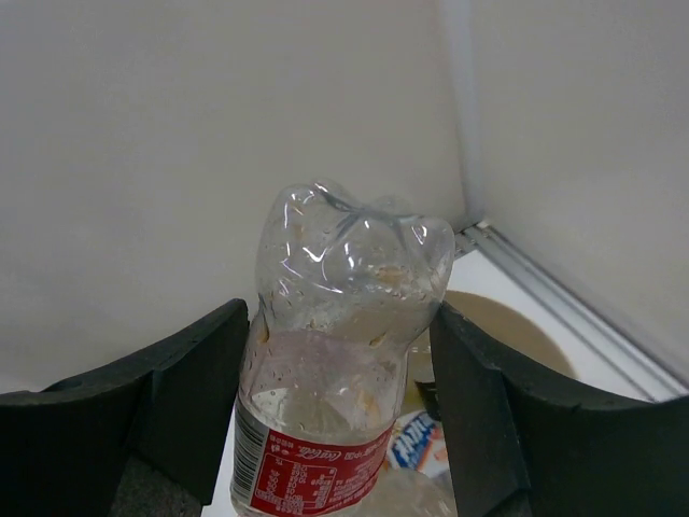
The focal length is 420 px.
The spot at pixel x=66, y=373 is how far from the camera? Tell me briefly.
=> Its depth is about 662 mm.
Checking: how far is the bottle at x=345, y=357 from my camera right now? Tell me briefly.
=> That's 125 mm.
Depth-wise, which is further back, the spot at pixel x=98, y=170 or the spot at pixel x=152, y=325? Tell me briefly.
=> The spot at pixel x=152, y=325, by depth.
